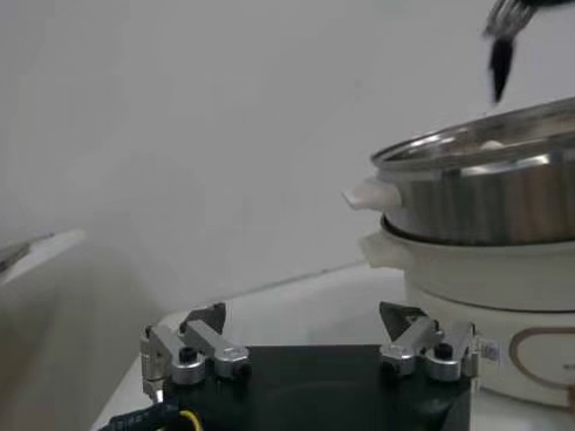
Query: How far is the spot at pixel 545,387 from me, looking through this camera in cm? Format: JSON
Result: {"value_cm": 28.6}
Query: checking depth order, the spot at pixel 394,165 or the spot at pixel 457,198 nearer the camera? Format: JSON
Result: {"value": "spot at pixel 457,198"}
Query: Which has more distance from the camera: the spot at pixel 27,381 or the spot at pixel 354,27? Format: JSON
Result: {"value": "spot at pixel 27,381"}
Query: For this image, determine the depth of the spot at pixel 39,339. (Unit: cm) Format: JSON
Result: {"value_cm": 73.3}
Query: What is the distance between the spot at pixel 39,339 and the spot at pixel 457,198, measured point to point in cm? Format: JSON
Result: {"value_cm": 79.5}
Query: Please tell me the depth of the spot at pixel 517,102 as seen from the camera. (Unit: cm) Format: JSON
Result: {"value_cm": 68.2}
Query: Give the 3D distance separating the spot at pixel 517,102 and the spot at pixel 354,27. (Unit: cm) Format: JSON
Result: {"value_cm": 31.8}
